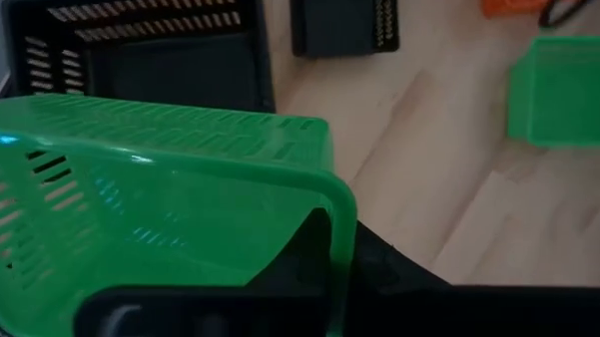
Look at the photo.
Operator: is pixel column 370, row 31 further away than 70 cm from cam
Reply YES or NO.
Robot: NO
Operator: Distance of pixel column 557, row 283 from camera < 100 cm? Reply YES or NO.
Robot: YES
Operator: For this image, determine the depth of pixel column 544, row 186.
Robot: 39.6 cm
